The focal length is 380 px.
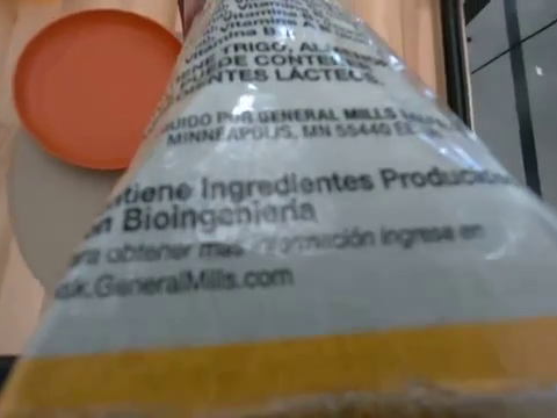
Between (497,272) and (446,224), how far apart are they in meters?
0.010

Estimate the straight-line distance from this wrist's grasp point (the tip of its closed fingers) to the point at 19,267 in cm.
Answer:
37.7

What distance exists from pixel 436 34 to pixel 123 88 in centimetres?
46.0

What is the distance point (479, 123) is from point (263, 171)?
185.6cm

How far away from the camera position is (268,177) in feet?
0.214

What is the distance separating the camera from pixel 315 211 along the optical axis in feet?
0.206

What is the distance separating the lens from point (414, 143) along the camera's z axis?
0.069 meters

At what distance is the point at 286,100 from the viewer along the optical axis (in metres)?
0.073

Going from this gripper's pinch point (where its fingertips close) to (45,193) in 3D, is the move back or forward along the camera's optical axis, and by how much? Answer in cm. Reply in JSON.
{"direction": "forward", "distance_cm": 28.2}

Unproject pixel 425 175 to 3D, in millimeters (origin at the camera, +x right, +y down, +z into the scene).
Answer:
(25, -6, 66)

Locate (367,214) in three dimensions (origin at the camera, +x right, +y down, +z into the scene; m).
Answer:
(0.014, 0.001, 0.063)

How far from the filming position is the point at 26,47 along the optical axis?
1.290 ft

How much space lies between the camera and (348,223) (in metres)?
0.062

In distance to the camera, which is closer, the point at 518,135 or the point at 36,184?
the point at 36,184

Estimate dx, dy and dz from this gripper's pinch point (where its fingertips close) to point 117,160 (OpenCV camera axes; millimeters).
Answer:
(-179, -72, 293)

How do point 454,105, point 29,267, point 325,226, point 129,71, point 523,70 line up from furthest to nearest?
point 523,70
point 454,105
point 129,71
point 29,267
point 325,226

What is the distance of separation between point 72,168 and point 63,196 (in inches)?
1.29

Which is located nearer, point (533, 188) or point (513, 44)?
point (533, 188)

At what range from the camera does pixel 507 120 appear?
1.713 m

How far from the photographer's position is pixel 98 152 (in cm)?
40.3

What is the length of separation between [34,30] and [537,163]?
1.890 metres

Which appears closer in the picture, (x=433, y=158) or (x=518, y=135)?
(x=433, y=158)

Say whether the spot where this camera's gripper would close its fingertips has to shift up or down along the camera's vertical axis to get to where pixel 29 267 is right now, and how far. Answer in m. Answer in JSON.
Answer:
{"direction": "down", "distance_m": 0.041}

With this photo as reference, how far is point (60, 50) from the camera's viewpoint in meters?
0.416

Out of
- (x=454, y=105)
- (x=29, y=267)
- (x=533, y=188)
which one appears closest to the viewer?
(x=29, y=267)

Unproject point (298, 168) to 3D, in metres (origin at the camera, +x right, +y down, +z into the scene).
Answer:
(0.003, -0.007, 0.066)
